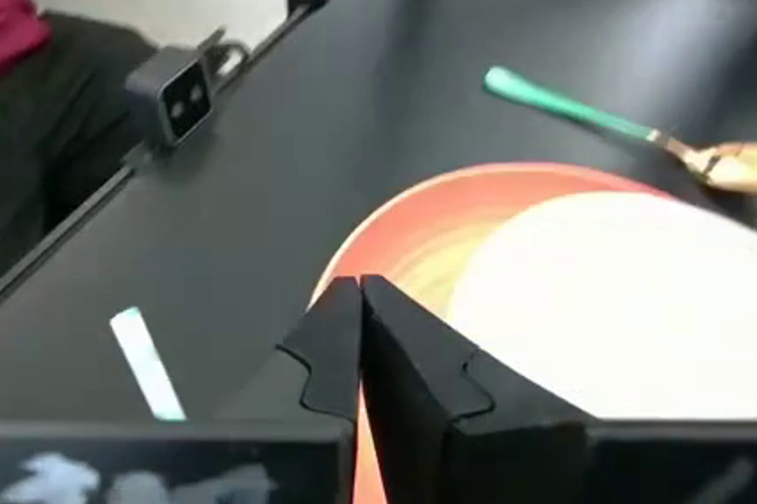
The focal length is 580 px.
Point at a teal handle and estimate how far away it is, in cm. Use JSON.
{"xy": [504, 82], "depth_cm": 40.0}
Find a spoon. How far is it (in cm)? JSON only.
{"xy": [747, 168], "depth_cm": 33.9}
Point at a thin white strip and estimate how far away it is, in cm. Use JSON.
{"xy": [129, 328], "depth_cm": 28.2}
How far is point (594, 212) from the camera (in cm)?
25.7
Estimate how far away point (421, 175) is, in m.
0.351
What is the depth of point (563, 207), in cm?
25.5
